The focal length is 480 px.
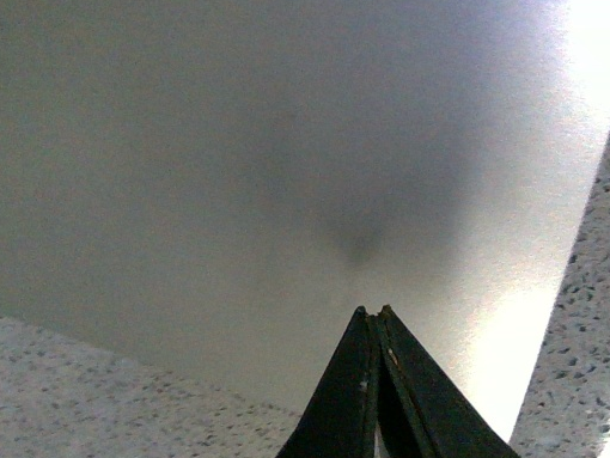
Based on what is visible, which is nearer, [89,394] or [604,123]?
[604,123]

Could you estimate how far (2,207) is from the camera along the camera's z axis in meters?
0.158

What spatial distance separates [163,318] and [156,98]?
6.6cm

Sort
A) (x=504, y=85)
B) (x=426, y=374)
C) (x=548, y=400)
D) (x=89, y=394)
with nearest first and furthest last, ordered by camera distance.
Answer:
(x=426, y=374) → (x=504, y=85) → (x=548, y=400) → (x=89, y=394)

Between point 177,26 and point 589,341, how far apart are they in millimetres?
131

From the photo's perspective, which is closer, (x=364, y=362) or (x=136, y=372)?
(x=364, y=362)

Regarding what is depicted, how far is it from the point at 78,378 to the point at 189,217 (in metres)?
0.094

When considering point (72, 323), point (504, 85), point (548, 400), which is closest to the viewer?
point (504, 85)

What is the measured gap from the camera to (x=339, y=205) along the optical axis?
0.118m

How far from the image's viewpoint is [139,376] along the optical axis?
0.172 metres

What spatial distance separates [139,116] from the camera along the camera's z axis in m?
0.130

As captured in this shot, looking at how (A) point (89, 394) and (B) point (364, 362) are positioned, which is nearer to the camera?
(B) point (364, 362)

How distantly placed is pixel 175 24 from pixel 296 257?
66 mm

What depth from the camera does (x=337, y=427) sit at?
66 mm

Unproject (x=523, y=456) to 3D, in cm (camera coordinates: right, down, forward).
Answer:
(6.2, 6.5, 13.3)

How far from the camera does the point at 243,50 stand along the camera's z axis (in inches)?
4.53

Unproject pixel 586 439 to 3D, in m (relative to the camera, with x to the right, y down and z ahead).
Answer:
(0.077, 0.057, 0.127)

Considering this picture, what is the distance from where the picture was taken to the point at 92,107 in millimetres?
135

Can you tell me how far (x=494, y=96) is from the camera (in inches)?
3.95

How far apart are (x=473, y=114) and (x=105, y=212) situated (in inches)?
4.18

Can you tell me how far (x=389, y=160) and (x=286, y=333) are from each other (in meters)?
0.057

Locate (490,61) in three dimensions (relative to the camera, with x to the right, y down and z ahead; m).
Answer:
(0.039, -0.035, 0.098)

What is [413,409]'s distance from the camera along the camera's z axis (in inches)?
2.79
